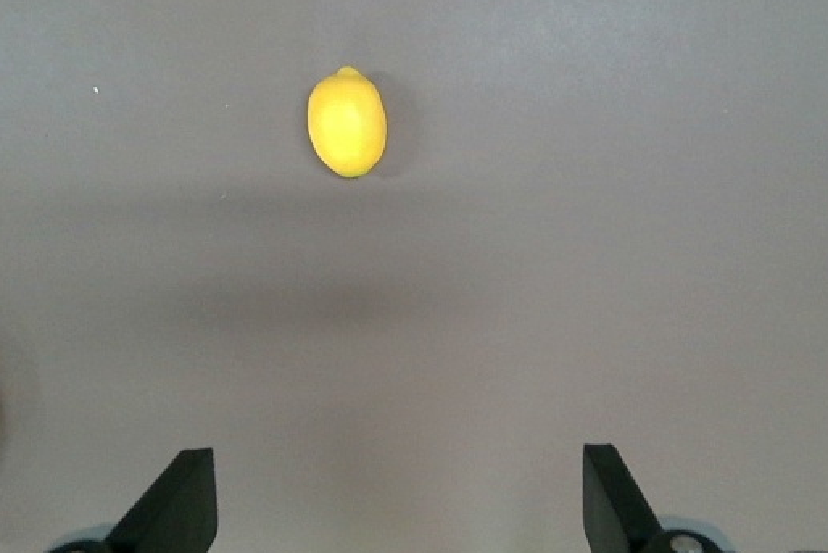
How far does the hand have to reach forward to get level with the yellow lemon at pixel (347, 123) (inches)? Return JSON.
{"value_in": 14.0}
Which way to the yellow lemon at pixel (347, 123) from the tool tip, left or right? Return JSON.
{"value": "left"}
